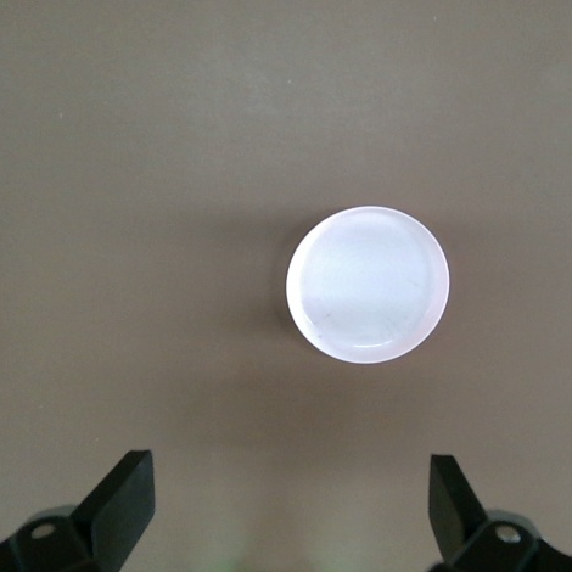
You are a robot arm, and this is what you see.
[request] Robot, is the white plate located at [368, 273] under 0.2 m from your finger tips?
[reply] no
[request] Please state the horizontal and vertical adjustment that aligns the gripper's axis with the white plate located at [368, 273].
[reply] right 0.062 m and up 0.039 m
